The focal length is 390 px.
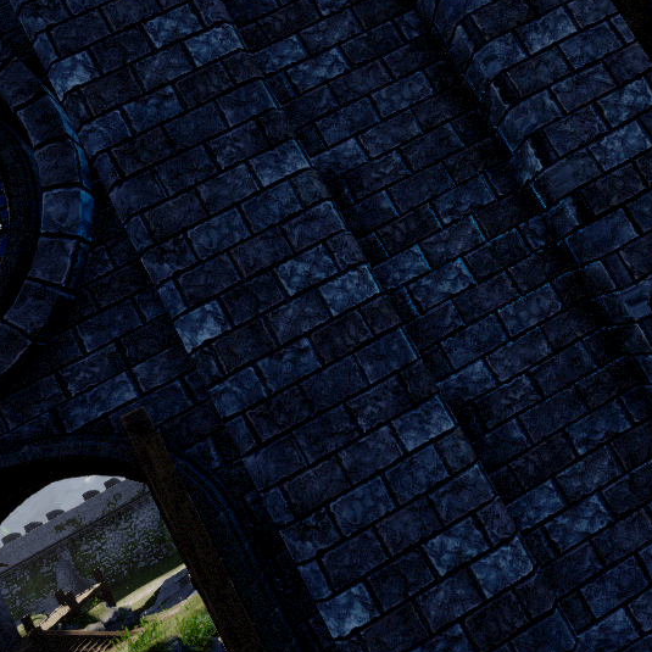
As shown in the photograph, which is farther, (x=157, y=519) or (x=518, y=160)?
(x=157, y=519)

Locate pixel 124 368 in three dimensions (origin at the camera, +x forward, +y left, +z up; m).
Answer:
(2.32, 1.15, -0.25)

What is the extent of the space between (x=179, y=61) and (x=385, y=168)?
48.0 inches

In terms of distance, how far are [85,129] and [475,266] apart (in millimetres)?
2189

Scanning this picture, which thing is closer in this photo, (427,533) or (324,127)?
(427,533)

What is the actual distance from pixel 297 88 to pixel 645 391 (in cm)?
269

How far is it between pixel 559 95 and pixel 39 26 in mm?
2756

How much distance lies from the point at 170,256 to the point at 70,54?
1.21 m

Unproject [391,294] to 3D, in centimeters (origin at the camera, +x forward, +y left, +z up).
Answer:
(221, -38, 18)

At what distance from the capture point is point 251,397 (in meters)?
1.89

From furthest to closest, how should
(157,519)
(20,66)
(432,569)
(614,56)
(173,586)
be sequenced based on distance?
(173,586) > (157,519) > (20,66) > (614,56) > (432,569)

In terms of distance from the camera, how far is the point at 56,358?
2.35 m

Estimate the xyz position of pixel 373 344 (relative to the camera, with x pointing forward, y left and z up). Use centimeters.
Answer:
(190, -24, -9)

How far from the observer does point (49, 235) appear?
90.5 inches

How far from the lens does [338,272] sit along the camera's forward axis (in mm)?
1940

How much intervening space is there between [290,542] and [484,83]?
2.60 m

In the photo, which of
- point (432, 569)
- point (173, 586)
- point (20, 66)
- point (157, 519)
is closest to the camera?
point (432, 569)

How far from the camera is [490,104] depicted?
84.5 inches

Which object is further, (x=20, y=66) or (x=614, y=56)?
(x=20, y=66)

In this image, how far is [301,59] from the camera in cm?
238

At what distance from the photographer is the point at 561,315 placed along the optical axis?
2159mm

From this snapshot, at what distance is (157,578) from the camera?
39326mm

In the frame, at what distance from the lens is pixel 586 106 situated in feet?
6.51
